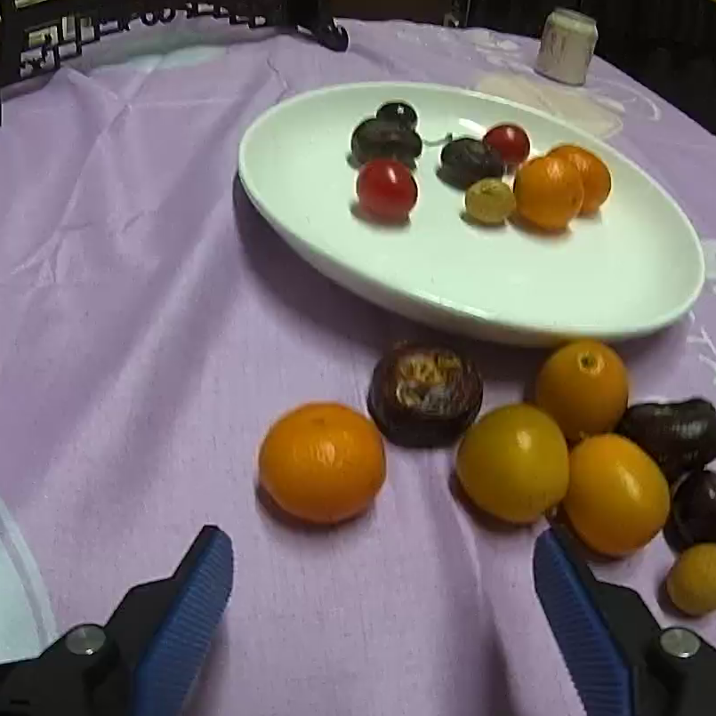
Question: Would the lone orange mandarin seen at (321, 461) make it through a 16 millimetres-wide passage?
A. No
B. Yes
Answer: A. No

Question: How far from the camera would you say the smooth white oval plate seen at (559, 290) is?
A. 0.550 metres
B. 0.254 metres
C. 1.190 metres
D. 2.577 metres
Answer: B. 0.254 metres

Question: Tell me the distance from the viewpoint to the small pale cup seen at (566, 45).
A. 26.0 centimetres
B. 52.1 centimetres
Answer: B. 52.1 centimetres

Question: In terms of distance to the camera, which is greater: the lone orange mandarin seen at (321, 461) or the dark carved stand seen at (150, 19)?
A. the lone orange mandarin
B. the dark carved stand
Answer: B. the dark carved stand

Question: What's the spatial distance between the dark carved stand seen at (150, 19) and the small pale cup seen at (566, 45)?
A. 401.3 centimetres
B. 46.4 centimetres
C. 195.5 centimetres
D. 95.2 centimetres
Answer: B. 46.4 centimetres

